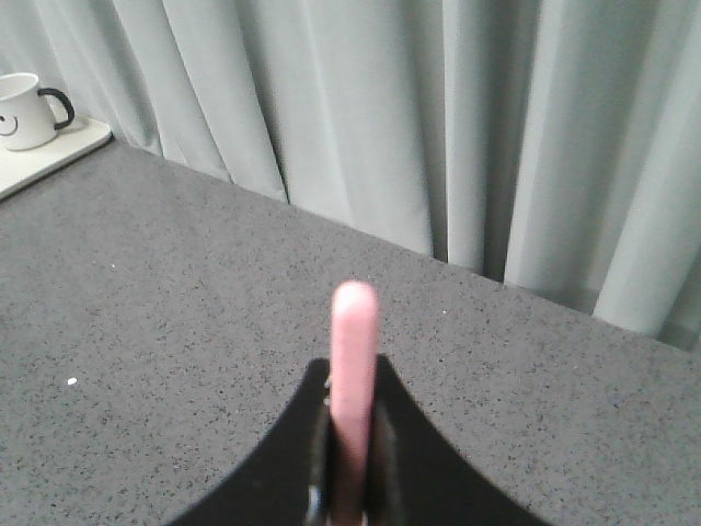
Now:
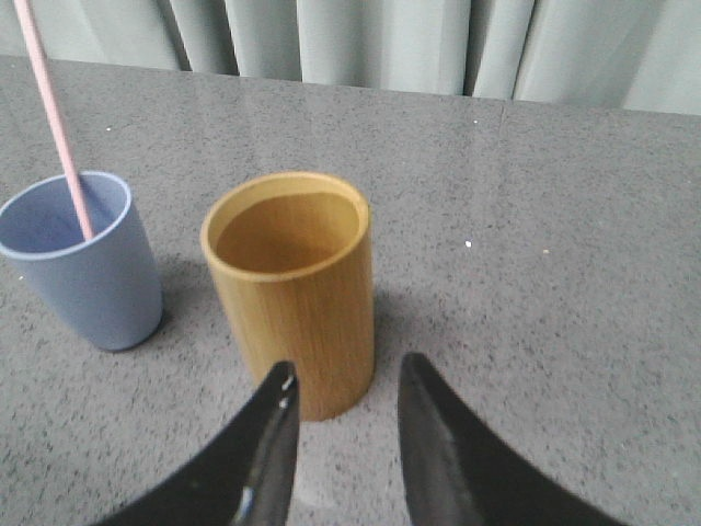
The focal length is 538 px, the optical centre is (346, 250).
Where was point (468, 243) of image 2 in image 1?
out of view
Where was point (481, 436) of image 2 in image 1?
on the gripper
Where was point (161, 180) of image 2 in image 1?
hidden
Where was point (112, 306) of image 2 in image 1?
out of view
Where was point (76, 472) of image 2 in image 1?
out of view
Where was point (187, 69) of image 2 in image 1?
[443, 256]
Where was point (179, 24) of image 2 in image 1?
[450, 217]
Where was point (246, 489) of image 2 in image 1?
on the gripper
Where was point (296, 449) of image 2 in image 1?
on the gripper
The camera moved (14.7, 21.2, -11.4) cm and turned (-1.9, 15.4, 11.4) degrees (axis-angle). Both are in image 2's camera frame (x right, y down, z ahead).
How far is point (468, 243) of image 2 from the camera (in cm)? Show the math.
In image 1: out of view, so can't triangulate
Depth by eye ≈ 42.8 cm
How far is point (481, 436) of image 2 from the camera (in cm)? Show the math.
In image 1: it moves with the camera, so can't triangulate
Depth by eye ≈ 8.1 cm
